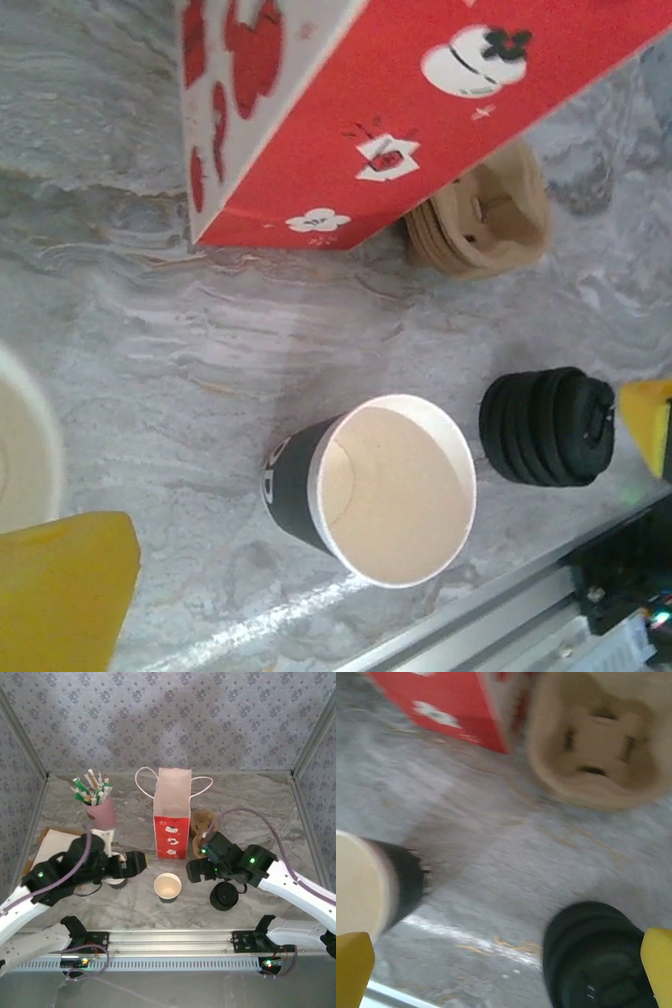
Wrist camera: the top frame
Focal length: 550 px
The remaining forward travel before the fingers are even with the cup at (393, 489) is 19 centimetres.
